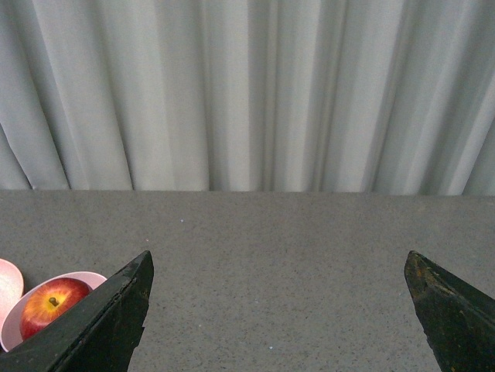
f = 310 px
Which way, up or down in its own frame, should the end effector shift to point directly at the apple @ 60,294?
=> Down
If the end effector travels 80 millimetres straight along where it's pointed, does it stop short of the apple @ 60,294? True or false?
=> True
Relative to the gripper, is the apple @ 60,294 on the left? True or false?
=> True
